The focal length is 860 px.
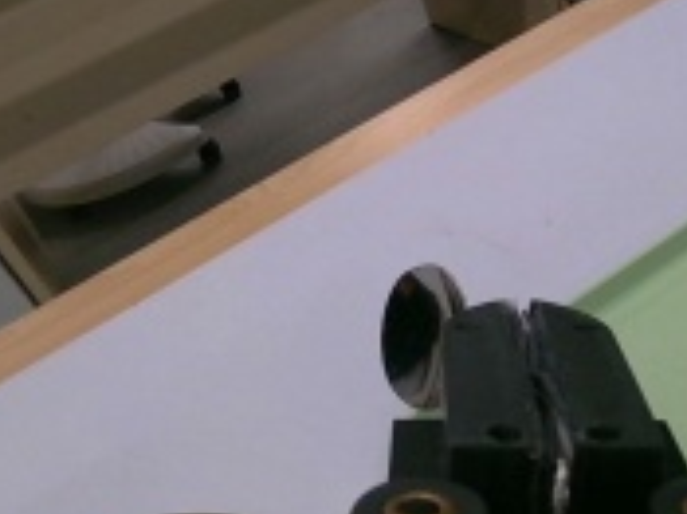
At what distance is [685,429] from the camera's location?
283 millimetres

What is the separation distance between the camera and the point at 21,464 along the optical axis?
400 mm

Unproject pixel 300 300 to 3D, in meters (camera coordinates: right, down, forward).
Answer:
(-0.020, 0.022, 0.427)

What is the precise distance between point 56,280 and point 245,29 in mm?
574

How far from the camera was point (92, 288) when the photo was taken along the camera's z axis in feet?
1.78

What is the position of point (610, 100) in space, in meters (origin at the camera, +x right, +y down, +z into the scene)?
(0.152, -0.089, 0.477)

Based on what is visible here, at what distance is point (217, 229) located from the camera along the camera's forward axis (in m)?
0.55

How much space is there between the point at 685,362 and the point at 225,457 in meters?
0.19

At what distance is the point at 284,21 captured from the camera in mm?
1526

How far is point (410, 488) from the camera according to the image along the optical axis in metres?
0.07

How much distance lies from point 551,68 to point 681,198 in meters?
0.17

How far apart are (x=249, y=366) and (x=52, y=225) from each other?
1.68 meters

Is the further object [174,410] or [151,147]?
[151,147]

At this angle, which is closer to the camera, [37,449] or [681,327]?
[681,327]

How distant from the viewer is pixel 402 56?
2.07m

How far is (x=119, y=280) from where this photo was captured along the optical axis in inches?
21.30

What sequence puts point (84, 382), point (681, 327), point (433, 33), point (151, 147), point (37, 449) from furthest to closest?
point (433, 33) → point (151, 147) → point (84, 382) → point (37, 449) → point (681, 327)
